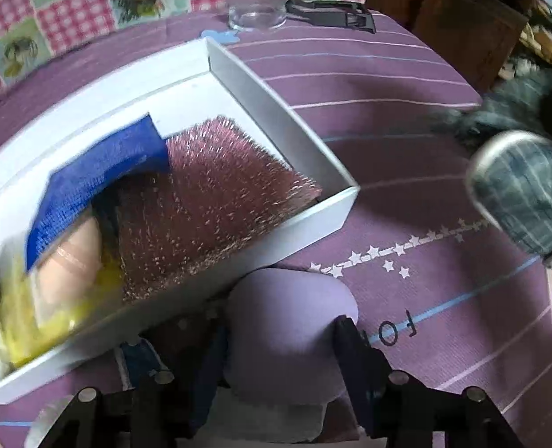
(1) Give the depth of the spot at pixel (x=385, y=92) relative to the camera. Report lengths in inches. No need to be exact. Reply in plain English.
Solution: The range from the camera to the spot at pixel (x=385, y=92) is 9in.
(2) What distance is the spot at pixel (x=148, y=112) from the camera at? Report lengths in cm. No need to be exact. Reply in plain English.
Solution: The range from the camera to the spot at pixel (x=148, y=112) is 20cm.
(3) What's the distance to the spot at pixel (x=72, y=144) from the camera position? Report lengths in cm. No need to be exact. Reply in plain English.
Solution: Relative to the camera, the spot at pixel (x=72, y=144) sits at a depth of 18cm.
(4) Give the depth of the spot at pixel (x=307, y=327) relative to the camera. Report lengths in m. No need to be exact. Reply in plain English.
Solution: The spot at pixel (x=307, y=327) lies at roughly 0.11m from the camera.
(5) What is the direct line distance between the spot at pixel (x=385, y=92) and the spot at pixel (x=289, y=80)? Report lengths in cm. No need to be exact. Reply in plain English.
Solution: Between the spot at pixel (x=385, y=92) and the spot at pixel (x=289, y=80), the distance is 9cm.
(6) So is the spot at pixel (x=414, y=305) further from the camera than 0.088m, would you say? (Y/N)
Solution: Y.
